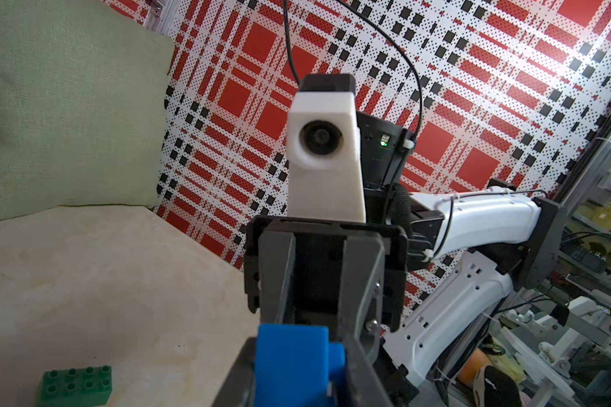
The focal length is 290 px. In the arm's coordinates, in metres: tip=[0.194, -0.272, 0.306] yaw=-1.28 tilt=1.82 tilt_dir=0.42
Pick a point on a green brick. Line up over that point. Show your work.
Green brick: at (71, 389)
Spot straight below the gripper: below the picture
Gap right in the picture ≈ -0.125 m
Gap up in the picture ≈ 0.182 m
Picture right, in the arm's axes = (cos(yaw), sin(yaw)) = (cos(-1.28), sin(-1.28)) = (0.287, -0.958)
Picture up, in the arm's axes = (-sin(yaw), cos(yaw)) = (0.958, 0.287)
Move = gap right × picture right + gap up × picture up = -0.125 × (0.287, -0.958) + 0.182 × (0.958, 0.287) = (0.138, 0.172) m
New position = tip + move = (0.194, -0.272) + (0.138, 0.172) = (0.332, -0.100) m
Distance to move = √(0.138² + 0.172²) = 0.221 m
Already lined up (within 0.02 m)? 0.221 ≥ 0.02, so no
